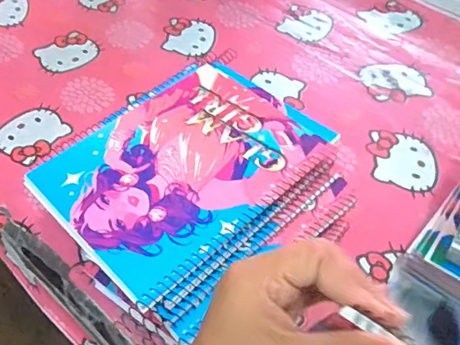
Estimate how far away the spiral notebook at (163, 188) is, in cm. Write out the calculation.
Opposite edges: (121, 290), (324, 126)
Actual size ≈ 21.5 cm
Apparent size = sqrt((324 - 121)^2 + (290 - 126)^2) = 261 px
Focal length ≈ 470 px
Distance from the camera = focal length * actual size / apparent size = 470 * 21.5 / 261 = 38.7 cm
